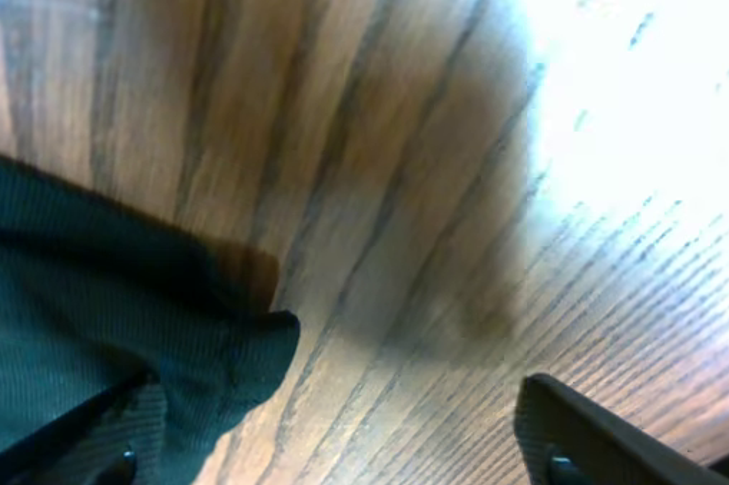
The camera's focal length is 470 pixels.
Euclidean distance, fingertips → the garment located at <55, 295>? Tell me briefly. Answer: The distance from the fingertips to the garment located at <55, 295> is 5.6 cm.
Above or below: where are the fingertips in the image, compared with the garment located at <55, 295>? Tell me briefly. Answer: In the image, the fingertips are below the garment located at <55, 295>.
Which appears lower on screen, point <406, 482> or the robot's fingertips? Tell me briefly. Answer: In the photo, point <406, 482> appears lower than the robot's fingertips.
